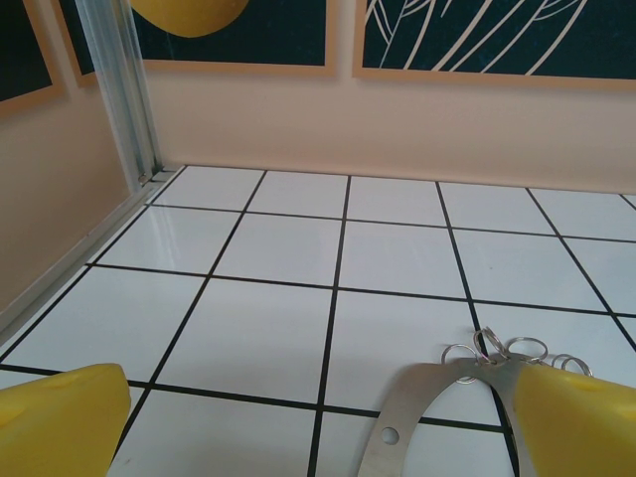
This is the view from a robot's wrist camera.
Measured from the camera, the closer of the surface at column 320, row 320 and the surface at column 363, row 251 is the surface at column 320, row 320.
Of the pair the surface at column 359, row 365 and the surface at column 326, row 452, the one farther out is the surface at column 359, row 365.
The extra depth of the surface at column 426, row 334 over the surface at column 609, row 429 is 19.7 centimeters.
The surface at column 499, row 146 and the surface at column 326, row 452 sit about 40.1 centimeters from each other.
